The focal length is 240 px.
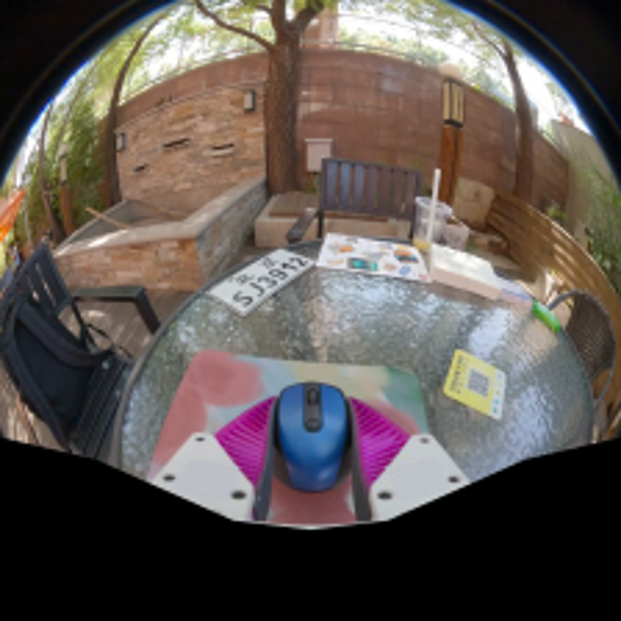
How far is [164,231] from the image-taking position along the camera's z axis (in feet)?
4.457

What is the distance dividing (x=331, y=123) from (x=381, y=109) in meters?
0.703

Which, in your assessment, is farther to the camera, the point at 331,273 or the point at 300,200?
the point at 300,200

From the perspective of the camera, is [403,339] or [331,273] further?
[331,273]

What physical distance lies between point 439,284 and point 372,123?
3.076 metres

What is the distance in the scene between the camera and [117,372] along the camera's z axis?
548 millimetres

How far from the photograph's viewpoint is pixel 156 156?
2363 millimetres

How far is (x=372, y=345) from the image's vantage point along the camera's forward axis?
0.943ft

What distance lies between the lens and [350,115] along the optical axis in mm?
2281

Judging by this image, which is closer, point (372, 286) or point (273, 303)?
point (273, 303)

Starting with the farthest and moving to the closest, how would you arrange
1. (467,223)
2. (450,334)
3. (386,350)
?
(467,223)
(450,334)
(386,350)

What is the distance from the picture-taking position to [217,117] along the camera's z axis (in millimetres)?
2109

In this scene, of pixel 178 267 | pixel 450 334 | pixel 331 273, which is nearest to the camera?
pixel 450 334

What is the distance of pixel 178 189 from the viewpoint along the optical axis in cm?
273.6

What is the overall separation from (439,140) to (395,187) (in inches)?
101.71

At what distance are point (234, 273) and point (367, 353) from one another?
0.852ft

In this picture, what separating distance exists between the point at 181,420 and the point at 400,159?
346.1cm

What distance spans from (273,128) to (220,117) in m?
0.745

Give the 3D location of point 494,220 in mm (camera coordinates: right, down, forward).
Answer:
(2683, -1302, 2569)

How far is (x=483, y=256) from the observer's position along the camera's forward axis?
90.23 inches

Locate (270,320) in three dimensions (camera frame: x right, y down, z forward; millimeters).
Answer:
(-53, 14, 316)

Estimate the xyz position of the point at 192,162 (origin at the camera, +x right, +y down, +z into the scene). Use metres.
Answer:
(-1.573, -1.963, 2.492)

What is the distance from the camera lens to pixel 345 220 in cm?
200.1
